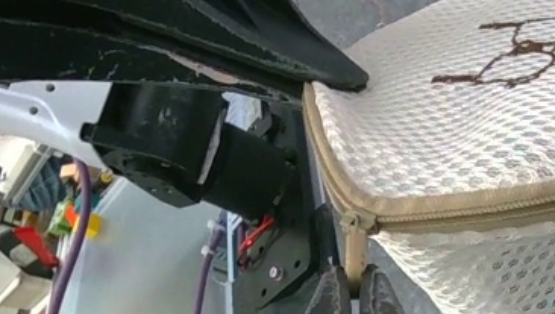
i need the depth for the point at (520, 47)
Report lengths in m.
0.196 m
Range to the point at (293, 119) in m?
0.555 m
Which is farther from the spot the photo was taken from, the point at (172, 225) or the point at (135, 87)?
the point at (172, 225)
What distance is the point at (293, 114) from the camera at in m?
0.561 m
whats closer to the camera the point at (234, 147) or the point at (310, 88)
the point at (310, 88)
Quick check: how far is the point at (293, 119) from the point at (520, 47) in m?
0.364 m
